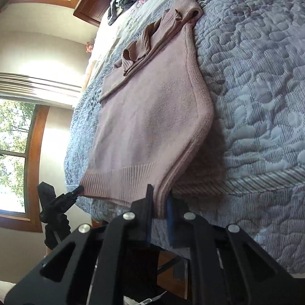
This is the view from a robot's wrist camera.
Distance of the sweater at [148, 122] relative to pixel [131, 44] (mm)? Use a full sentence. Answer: The real-world distance between pixel [131, 44] and the sweater at [148, 122] is approximately 327 millimeters.
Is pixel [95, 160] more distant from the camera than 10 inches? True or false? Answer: true
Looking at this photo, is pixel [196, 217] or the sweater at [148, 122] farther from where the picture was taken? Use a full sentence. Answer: Of pixel [196, 217] and the sweater at [148, 122], the more distant from the viewpoint is the sweater at [148, 122].
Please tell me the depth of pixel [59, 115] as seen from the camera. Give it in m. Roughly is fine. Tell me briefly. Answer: The range from the camera to pixel [59, 115] is 1.43 meters.
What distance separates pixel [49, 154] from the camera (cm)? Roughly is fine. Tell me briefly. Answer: Measured from the camera, pixel [49, 154] is 132 centimeters away.
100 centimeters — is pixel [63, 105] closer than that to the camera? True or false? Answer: false
